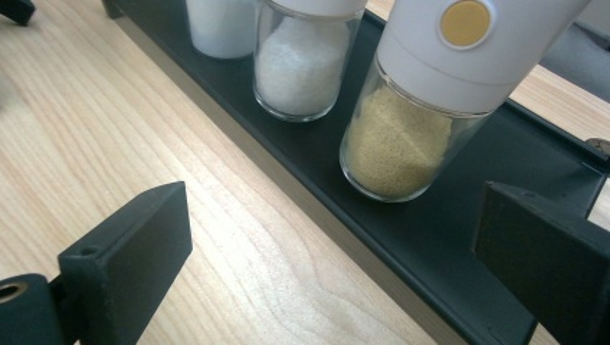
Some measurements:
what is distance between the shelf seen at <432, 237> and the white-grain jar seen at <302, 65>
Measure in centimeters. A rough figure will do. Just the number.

12

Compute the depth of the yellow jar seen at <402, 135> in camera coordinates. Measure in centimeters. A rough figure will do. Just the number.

15

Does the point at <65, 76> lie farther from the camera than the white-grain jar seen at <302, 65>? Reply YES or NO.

YES

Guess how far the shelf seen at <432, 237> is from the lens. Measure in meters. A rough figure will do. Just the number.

0.18

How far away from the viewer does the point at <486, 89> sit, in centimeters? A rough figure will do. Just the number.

12

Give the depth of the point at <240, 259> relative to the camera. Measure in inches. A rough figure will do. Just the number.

7

